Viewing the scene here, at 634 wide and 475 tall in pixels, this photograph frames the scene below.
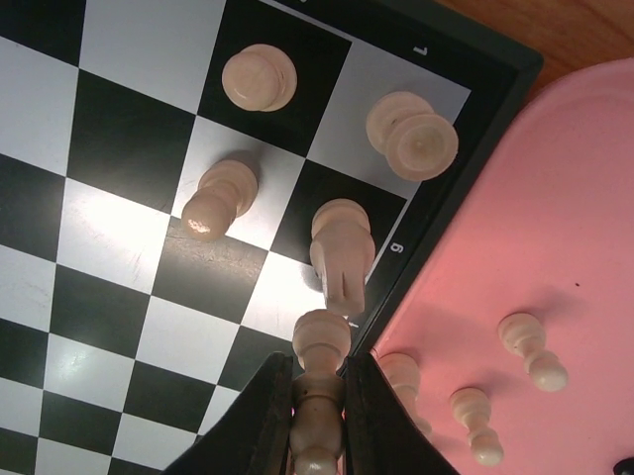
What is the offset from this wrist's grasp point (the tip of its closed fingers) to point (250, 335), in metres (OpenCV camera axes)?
(-0.025, 0.001, 0.041)

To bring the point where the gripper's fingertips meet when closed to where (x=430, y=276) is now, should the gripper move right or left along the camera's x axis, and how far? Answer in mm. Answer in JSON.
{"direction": "right", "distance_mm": 39}

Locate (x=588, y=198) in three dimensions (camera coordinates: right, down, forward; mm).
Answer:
(88, -12, 125)

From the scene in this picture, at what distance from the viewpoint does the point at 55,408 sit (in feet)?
0.516

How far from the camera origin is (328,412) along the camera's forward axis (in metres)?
0.084

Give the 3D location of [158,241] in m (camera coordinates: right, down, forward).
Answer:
(-0.050, 0.002, 0.121)

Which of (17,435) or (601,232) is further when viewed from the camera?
(17,435)

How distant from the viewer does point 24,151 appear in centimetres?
11.0

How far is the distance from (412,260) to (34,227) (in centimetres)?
11.9

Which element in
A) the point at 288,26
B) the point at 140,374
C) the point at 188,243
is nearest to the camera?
the point at 288,26

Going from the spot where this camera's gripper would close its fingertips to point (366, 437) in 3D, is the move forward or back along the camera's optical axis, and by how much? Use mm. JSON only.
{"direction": "back", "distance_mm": 39}

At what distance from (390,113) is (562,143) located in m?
0.063

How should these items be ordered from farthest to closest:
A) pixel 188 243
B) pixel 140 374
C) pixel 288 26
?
pixel 140 374 → pixel 188 243 → pixel 288 26

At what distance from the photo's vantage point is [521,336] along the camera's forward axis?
13.9cm

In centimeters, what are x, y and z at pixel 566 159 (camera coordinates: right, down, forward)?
(7.7, -2.4, 11.9)

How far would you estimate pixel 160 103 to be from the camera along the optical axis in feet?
0.337

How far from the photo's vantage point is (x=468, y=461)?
186 mm

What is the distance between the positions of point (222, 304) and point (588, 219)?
0.126 metres

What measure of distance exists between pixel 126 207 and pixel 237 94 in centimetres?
6.1

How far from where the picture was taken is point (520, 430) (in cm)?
17.5

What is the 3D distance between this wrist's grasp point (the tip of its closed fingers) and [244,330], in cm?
4.8

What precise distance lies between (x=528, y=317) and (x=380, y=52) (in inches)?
4.29

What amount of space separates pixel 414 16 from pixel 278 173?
0.171 ft

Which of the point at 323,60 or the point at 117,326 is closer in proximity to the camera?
the point at 323,60

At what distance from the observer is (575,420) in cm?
17.0

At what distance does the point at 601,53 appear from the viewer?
0.109 metres

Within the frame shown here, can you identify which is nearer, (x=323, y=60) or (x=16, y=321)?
(x=323, y=60)
